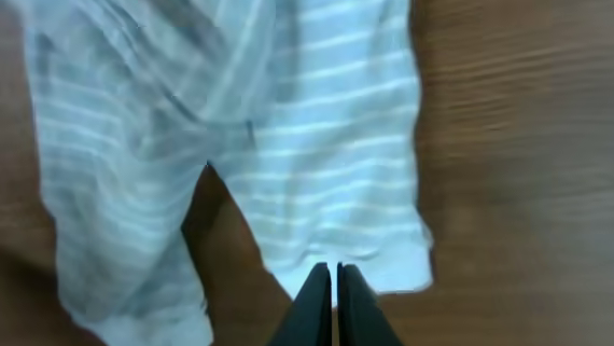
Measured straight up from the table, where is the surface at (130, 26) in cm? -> about 0.0 cm
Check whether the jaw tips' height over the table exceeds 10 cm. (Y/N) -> N
